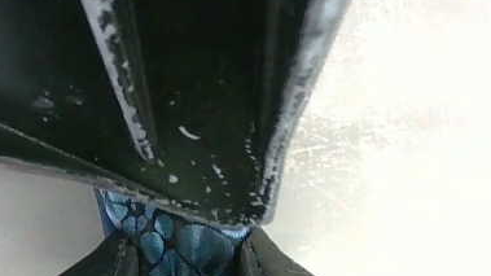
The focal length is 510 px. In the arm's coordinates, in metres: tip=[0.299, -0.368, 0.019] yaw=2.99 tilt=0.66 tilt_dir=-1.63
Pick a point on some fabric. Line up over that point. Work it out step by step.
Fabric: at (187, 258)
Spot straight below the gripper: (189, 223)
Offset right in the picture ≈ 0.002 m
Offset up in the picture ≈ 0.005 m, after correcting for the viewing angle (in raw pixels, the point is below the landing spot)
Picture right, in the arm's axes = (cos(yaw), sin(yaw)) = (cos(2.99), sin(2.99)) = (-0.989, 0.151)
Picture up, in the arm's axes = (-sin(yaw), cos(yaw)) = (-0.151, -0.989)
Move = offset right * picture right + offset up * picture up = 0.002 * (-0.989, 0.151) + 0.005 * (-0.151, -0.989) = (-0.003, -0.005) m
Target = tip + move = (0.299, -0.368) + (-0.003, -0.005) = (0.296, -0.373) m
Length of the move = sqrt((-0.003)^2 + (-0.005)^2) = 0.006 m
Lined up to begin with (within 0.02 m)? 0.006 < 0.02, so yes
